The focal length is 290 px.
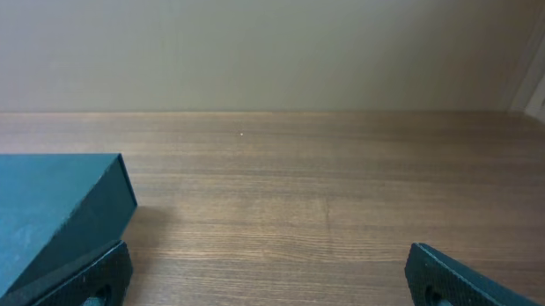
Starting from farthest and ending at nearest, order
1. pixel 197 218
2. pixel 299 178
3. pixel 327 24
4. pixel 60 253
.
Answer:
pixel 327 24 → pixel 299 178 → pixel 197 218 → pixel 60 253

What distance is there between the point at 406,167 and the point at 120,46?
1.873ft

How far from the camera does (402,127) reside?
564 mm

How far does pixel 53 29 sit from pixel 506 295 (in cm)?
72.0

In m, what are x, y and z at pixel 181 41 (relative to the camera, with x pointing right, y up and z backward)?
(-0.177, 0.217, -0.552)

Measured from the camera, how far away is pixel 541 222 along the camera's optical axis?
0.349 meters

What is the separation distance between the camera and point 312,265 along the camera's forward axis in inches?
11.65

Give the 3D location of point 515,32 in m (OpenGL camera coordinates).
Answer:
(0.465, 0.232, -0.546)

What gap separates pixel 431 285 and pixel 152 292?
264mm

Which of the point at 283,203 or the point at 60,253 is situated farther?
the point at 283,203

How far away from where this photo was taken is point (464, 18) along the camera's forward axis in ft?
1.749

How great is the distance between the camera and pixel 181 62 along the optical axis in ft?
1.880

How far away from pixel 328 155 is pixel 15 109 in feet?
2.265

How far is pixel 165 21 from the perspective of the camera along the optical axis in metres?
0.531

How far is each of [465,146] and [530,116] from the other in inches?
9.72

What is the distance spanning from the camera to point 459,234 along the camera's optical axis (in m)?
0.333

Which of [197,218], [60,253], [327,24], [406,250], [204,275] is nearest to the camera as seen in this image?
[60,253]

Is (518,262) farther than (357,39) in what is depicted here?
No

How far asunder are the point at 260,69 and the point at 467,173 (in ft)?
1.341

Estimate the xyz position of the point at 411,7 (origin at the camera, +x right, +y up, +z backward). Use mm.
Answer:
(256, 268, -522)

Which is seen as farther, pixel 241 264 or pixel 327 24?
pixel 327 24

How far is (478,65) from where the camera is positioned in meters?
0.580

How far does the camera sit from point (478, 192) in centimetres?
39.7
